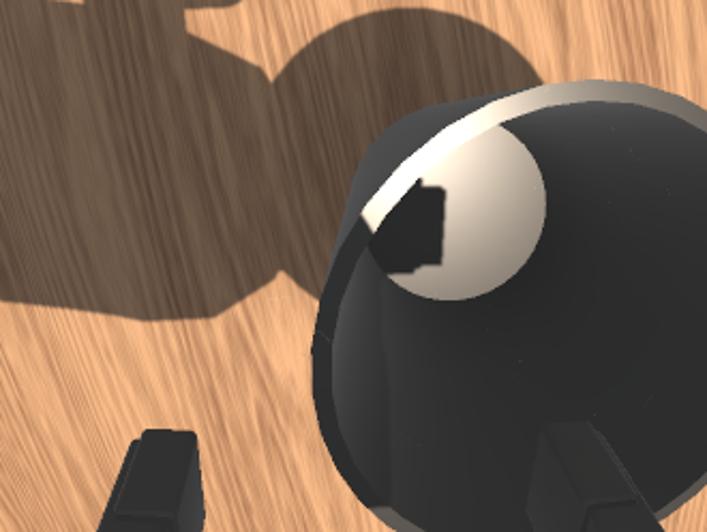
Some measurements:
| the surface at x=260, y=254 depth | 19 centimeters |
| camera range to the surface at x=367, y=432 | 12 centimeters |
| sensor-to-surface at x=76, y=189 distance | 18 centimeters |
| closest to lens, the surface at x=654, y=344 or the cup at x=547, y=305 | the surface at x=654, y=344 |
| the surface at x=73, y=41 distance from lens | 17 centimeters |
